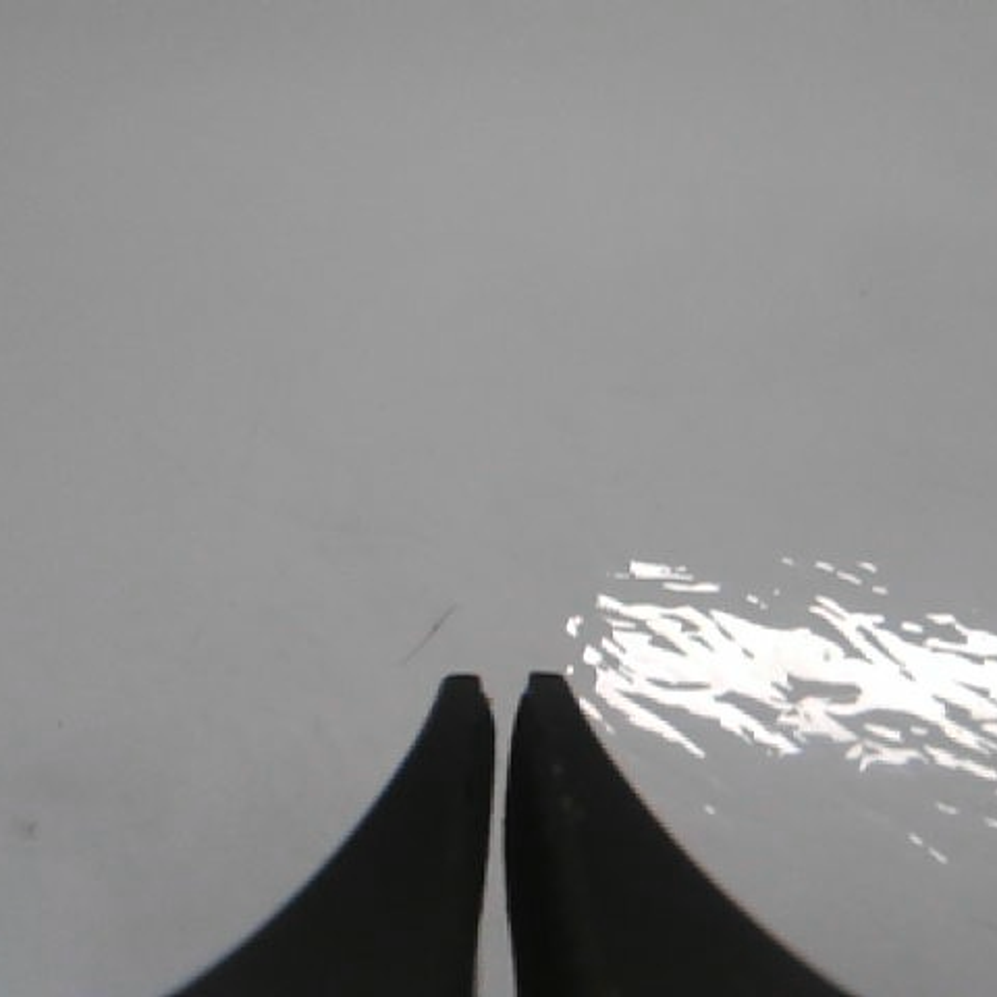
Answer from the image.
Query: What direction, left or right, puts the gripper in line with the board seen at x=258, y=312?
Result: left
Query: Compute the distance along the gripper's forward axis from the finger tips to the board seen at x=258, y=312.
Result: 17.9cm
